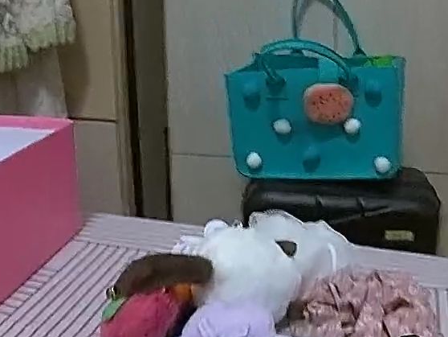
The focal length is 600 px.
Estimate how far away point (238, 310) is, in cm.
33.9
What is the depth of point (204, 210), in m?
1.318
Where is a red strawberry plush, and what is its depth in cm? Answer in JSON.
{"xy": [142, 322], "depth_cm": 35.0}
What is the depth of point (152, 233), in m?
0.571
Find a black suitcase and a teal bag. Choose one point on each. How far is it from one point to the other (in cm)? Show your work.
Black suitcase: pixel (338, 205), depth ≈ 99.1 cm
Teal bag: pixel (314, 117), depth ≈ 97.4 cm
Offset across the image ≈ 15.1 cm
Depth offset = 99.1 - 97.4 = 1.7 cm
Straight-line distance = √(offset across the image² + depth offset²) = √(15.1² + 1.7²) = 15.2 cm
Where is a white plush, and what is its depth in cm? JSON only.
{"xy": [262, 255], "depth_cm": 39.9}
